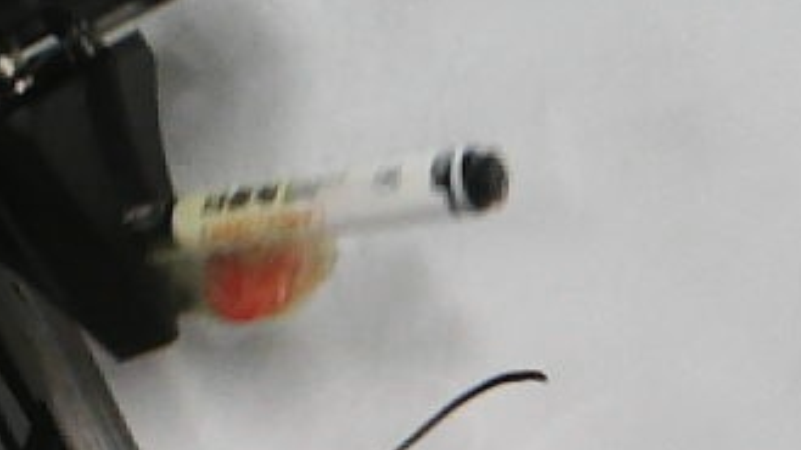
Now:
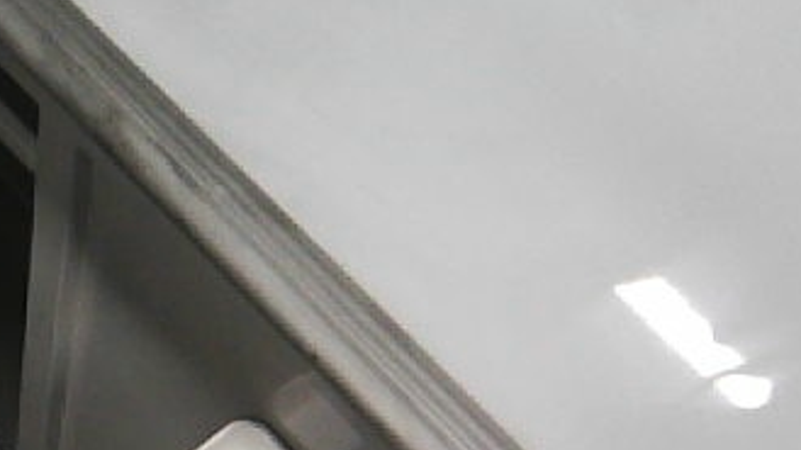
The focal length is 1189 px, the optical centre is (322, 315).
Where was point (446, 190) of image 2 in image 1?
out of view
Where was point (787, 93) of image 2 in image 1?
out of view
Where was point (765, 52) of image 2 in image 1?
out of view
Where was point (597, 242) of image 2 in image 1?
out of view
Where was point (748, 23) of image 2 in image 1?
out of view
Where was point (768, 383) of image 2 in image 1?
out of view
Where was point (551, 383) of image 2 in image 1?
out of view
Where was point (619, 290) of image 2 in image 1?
out of view
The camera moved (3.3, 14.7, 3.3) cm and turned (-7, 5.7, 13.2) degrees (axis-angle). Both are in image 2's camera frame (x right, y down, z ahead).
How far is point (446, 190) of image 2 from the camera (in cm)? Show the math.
Same point in image 1: out of view, so can't triangulate
Estimated depth ≈ 27.7 cm
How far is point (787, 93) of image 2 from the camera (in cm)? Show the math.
Same point in image 1: out of view, so can't triangulate
Estimated depth ≈ 24.1 cm
